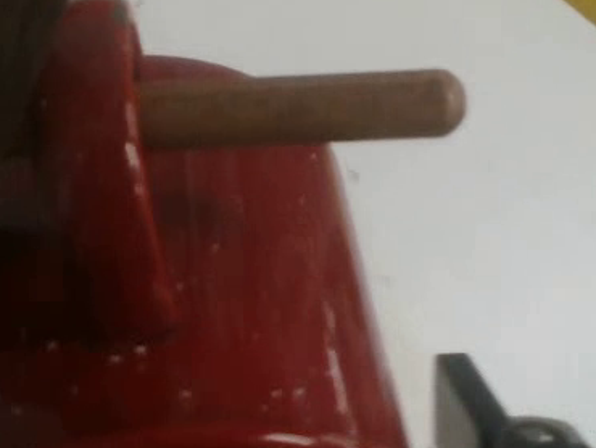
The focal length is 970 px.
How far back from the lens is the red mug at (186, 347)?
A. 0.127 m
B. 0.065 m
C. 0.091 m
A.
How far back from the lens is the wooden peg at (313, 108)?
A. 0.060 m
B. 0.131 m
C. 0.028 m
B.
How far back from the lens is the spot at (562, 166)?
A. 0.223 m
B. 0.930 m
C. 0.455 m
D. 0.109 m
C.
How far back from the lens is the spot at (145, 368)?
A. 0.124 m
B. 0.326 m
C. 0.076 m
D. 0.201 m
A.
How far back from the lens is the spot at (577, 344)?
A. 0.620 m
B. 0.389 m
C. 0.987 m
B.
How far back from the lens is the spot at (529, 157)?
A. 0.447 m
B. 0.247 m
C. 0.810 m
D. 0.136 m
A.
